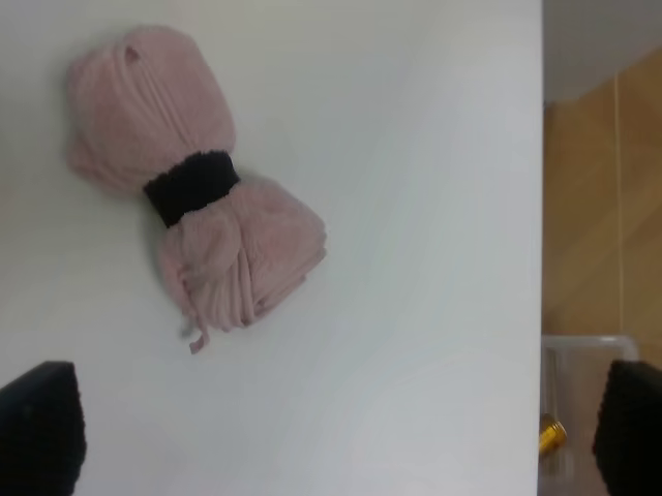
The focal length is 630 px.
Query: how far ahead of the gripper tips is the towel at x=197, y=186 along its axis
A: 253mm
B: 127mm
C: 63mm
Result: A
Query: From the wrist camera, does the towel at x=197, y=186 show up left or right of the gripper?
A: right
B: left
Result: B
